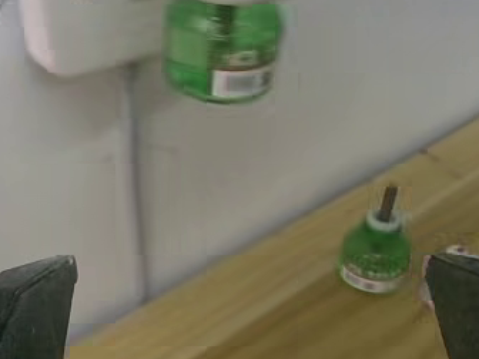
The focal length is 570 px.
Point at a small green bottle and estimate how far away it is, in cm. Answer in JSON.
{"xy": [377, 254], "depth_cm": 35.3}
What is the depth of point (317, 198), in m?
0.45
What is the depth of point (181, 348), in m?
0.33
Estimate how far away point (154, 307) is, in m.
0.35
